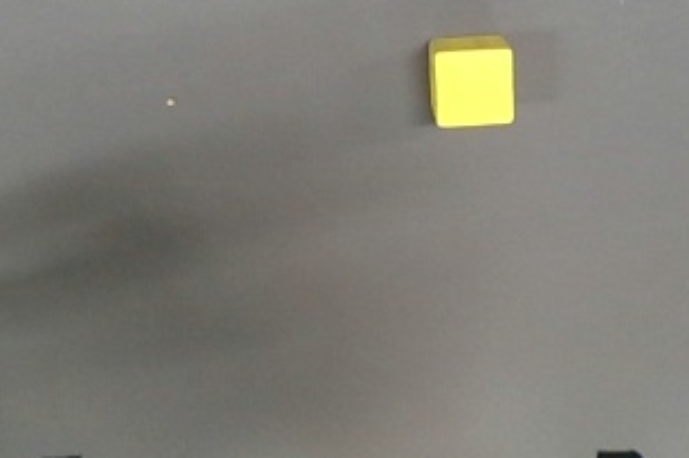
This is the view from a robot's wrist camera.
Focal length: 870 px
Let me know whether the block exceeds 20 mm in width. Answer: Yes.
